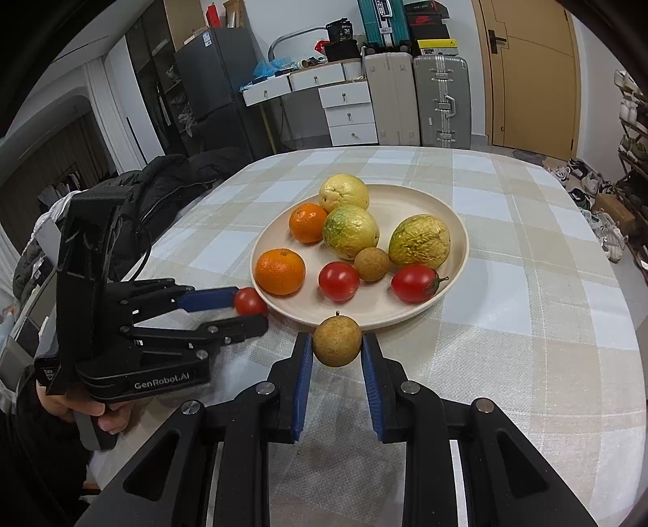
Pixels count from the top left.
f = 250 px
Prompt: Along the viewing direction, how far away is point x=435, y=424?
A) 5.8 cm
B) 2.8 cm
C) 12.0 cm
Response: A)

Prompt: Which of these is closer to the viewer: point x=297, y=417 or point x=191, y=128?
A) point x=297, y=417
B) point x=191, y=128
Response: A)

Prompt: checking depth order, point x=339, y=171 or point x=169, y=121 nearer the camera?
A) point x=169, y=121
B) point x=339, y=171
Response: B)

Prompt: Point x=239, y=283 and point x=510, y=148: how much farther off is the second one?
A) 227.5 cm
B) 39.4 cm
C) 70.6 cm
D) 126.8 cm
Response: D)

Prompt: I'm wondering how far point x=169, y=121 is from point x=339, y=171.
A) 91.7 cm
B) 273.7 cm
C) 53.1 cm
D) 158.4 cm
Response: B)

